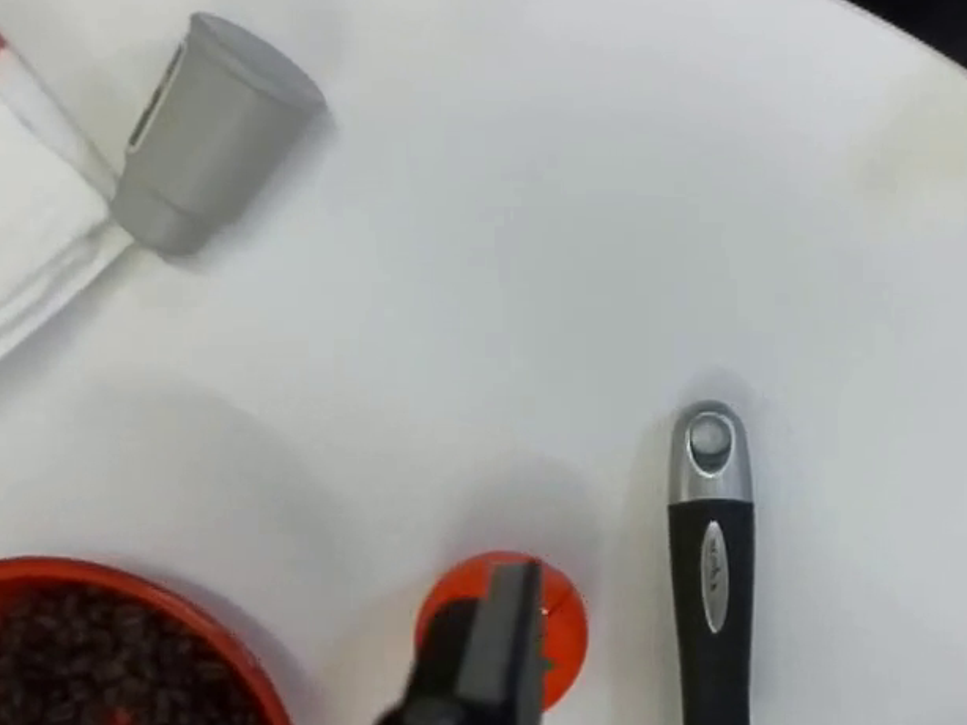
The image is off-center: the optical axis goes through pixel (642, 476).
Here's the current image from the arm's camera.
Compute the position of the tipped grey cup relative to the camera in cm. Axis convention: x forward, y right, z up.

(37.3, -13.6, 10.6)

